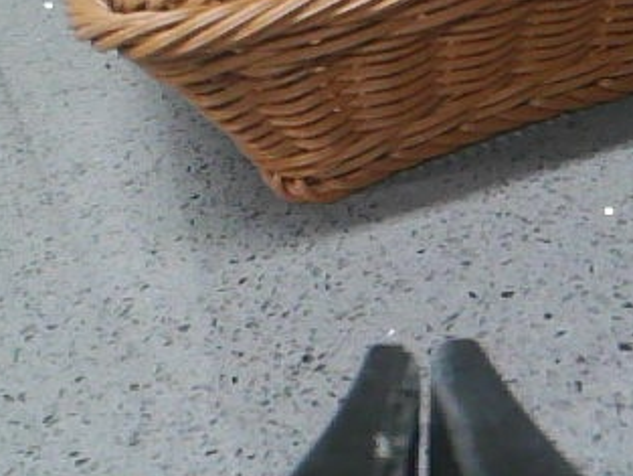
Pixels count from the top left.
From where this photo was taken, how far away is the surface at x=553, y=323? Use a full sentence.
The picture puts the surface at x=553, y=323 at a depth of 7.9 inches.
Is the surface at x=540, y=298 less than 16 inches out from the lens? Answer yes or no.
yes
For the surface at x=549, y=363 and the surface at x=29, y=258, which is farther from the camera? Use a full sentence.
As for the surface at x=549, y=363 and the surface at x=29, y=258, the farther away is the surface at x=29, y=258.
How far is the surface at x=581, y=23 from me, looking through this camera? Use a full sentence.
The z-distance from the camera to the surface at x=581, y=23 is 8.9 inches.
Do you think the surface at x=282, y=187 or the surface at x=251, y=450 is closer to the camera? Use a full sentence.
Of the surface at x=282, y=187 and the surface at x=251, y=450, the one in front from the camera's view is the surface at x=251, y=450.
